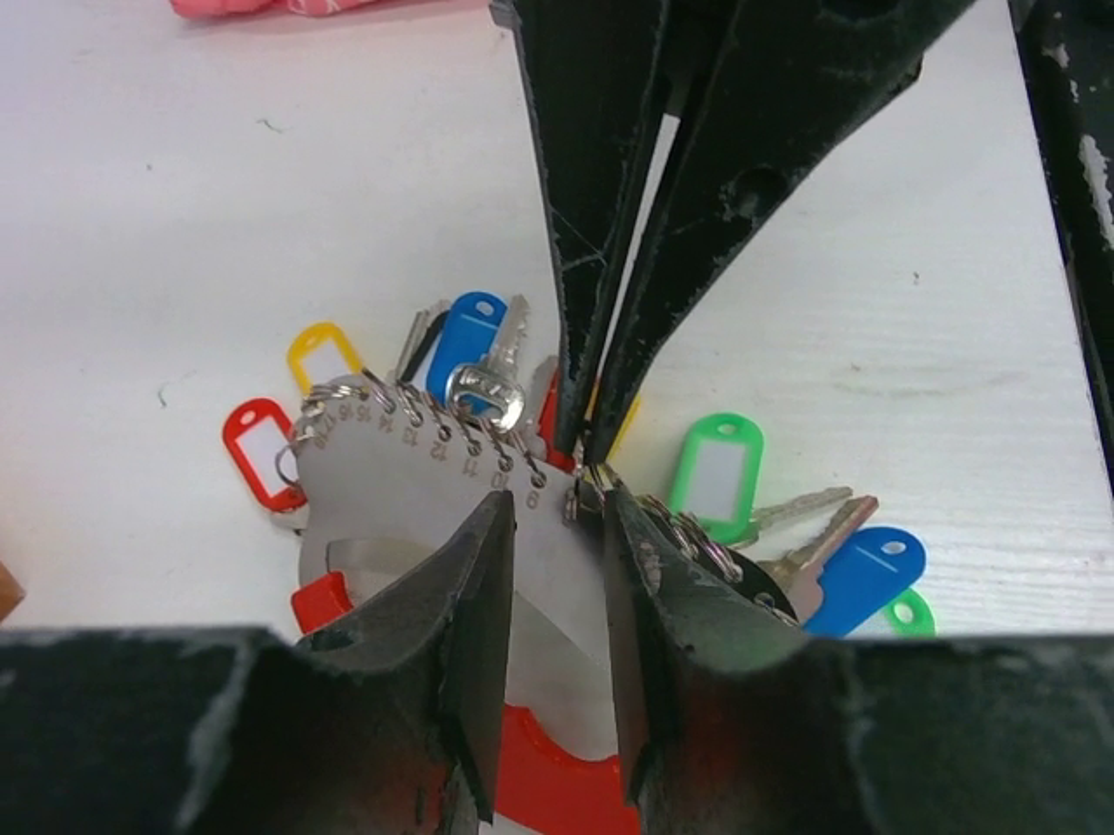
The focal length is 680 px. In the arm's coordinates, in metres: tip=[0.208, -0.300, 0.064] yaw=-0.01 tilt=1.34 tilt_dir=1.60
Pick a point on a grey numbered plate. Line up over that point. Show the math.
Grey numbered plate: at (385, 486)
Spot straight below the gripper: (565, 517)
Offset right in the picture ≈ -0.049 m
Offset up in the picture ≈ 0.014 m
Picture right, in the arm's axes = (cos(yaw), sin(yaw)) = (cos(-0.01), sin(-0.01)) = (1.000, -0.010)
Picture up, in the arm's axes = (-sin(yaw), cos(yaw)) = (0.010, 1.000)
Move = offset right · picture right + offset up · picture up = -0.049 · (1.000, -0.010) + 0.014 · (0.010, 1.000) = (-0.049, 0.014) m
New position = tip + move = (0.208, -0.300) + (-0.049, 0.014) = (0.159, -0.286) m
Distance to move = √((-0.049)² + 0.014²) = 0.051 m
Lined up to begin with (within 0.02 m)? 0.051 ≥ 0.02, so no
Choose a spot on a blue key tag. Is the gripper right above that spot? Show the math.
Blue key tag: at (879, 561)
Spot straight below the gripper: (565, 517)
Offset right in the picture ≈ 0.076 m
Offset up in the picture ≈ -0.005 m
Picture right, in the arm's axes = (cos(yaw), sin(yaw)) = (cos(-0.01), sin(-0.01)) = (1.000, -0.010)
Picture up, in the arm's axes = (-sin(yaw), cos(yaw)) = (0.010, 1.000)
Move = offset right · picture right + offset up · picture up = 0.076 · (1.000, -0.010) + (-0.005) · (0.010, 1.000) = (0.076, -0.006) m
New position = tip + move = (0.208, -0.300) + (0.076, -0.006) = (0.284, -0.306) m
Distance to move = √(0.076² + (-0.006)²) = 0.076 m
Lined up (within 0.02 m)? 0.076 ≥ 0.02, so no
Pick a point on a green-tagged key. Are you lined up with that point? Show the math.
Green-tagged key: at (721, 456)
Spot straight below the gripper: (565, 517)
Offset right in the picture ≈ 0.039 m
Offset up in the picture ≈ 0.029 m
Picture right, in the arm's axes = (cos(yaw), sin(yaw)) = (cos(-0.01), sin(-0.01)) = (1.000, -0.010)
Picture up, in the arm's axes = (-sin(yaw), cos(yaw)) = (0.010, 1.000)
Move = offset right · picture right + offset up · picture up = 0.039 · (1.000, -0.010) + 0.029 · (0.010, 1.000) = (0.039, 0.029) m
New position = tip + move = (0.208, -0.300) + (0.039, 0.029) = (0.247, -0.271) m
Distance to move = √(0.039² + 0.029²) = 0.049 m
Lined up (within 0.02 m)? 0.049 ≥ 0.02, so no
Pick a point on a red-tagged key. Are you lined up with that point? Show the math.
Red-tagged key: at (256, 427)
Spot straight below the gripper: (565, 517)
Offset right in the picture ≈ -0.117 m
Offset up in the picture ≈ 0.053 m
Picture right, in the arm's axes = (cos(yaw), sin(yaw)) = (cos(-0.01), sin(-0.01)) = (1.000, -0.010)
Picture up, in the arm's axes = (-sin(yaw), cos(yaw)) = (0.010, 1.000)
Move = offset right · picture right + offset up · picture up = -0.117 · (1.000, -0.010) + 0.053 · (0.010, 1.000) = (-0.116, 0.054) m
New position = tip + move = (0.208, -0.300) + (-0.116, 0.054) = (0.092, -0.246) m
Distance to move = √((-0.116)² + 0.054²) = 0.128 m
Lined up (within 0.02 m)? 0.128 ≥ 0.02, so no
